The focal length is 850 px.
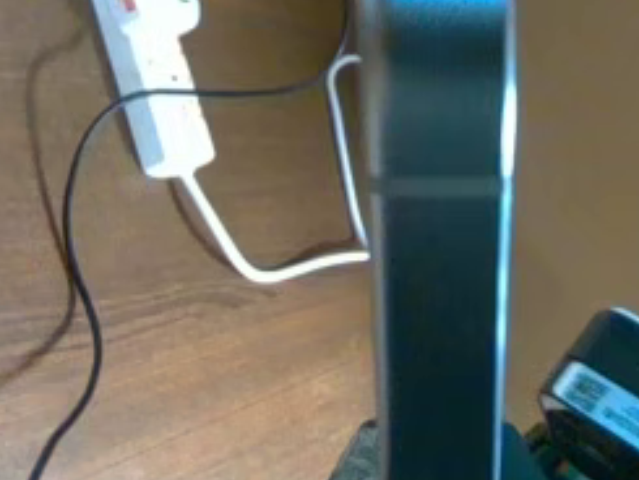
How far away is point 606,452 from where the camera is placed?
16.1 centimetres

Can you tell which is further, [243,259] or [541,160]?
[541,160]

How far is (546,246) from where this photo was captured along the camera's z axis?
949 millimetres

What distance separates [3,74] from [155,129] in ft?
0.359

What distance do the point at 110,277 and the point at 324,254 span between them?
0.257 meters

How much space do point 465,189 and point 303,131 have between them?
2.660 feet

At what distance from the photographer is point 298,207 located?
79.8 centimetres

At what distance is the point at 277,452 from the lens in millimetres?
666

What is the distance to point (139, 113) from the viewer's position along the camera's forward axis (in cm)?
63.5

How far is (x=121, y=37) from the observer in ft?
2.086

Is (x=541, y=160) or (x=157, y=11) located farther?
(x=541, y=160)

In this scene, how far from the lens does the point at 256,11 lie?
847 mm

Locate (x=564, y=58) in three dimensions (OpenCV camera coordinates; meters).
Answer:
(0.276, -0.203, 0.914)

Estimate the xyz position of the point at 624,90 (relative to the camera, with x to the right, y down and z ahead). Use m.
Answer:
(0.332, -0.163, 0.878)

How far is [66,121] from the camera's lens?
0.591 m

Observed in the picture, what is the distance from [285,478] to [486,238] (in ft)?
2.107

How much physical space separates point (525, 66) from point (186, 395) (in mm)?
558

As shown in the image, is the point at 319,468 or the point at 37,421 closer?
the point at 37,421

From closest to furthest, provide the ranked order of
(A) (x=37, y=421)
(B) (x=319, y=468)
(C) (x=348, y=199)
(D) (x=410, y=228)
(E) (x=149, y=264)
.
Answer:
(D) (x=410, y=228)
(A) (x=37, y=421)
(E) (x=149, y=264)
(B) (x=319, y=468)
(C) (x=348, y=199)

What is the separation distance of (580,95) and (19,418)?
662 mm

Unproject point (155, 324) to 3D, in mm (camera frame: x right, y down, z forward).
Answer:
(-107, 56, 601)

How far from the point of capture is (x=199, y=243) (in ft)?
2.182

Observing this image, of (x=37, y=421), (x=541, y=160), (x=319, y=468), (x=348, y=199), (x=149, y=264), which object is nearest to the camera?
(x=37, y=421)
